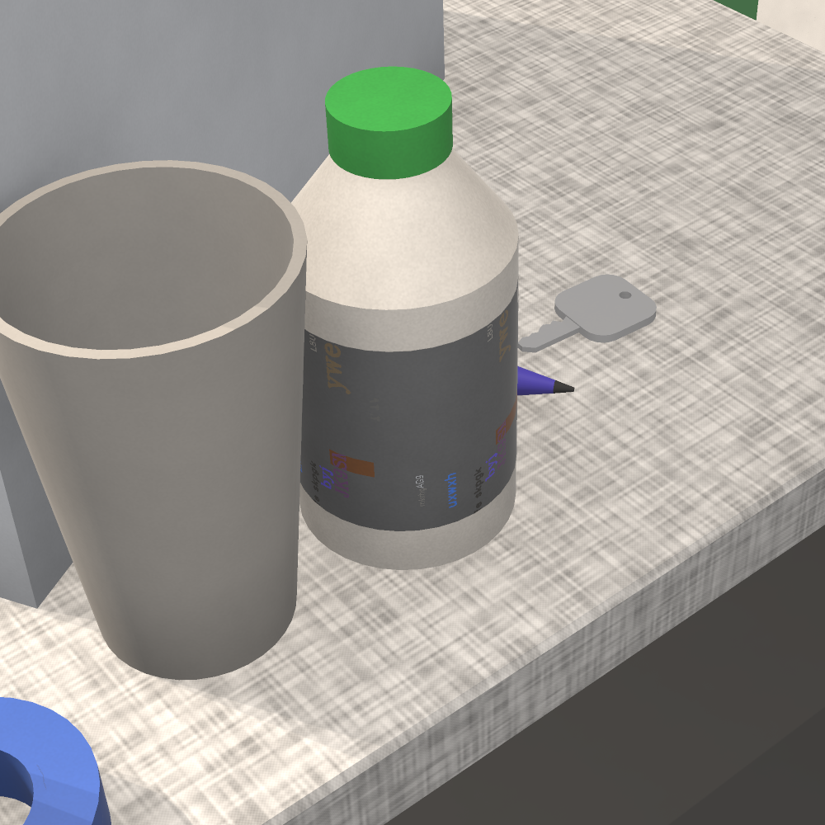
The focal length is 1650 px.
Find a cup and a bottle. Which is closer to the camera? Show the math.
Cup: at (168, 421), depth: about 35.4 cm
Bottle: at (406, 332), depth: about 39.6 cm
Compare the depths: 35.4 < 39.6
Answer: cup
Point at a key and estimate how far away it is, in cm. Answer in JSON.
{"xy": [595, 313], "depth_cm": 52.8}
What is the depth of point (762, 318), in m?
0.528
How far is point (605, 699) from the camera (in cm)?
133.2
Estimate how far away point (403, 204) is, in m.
0.389
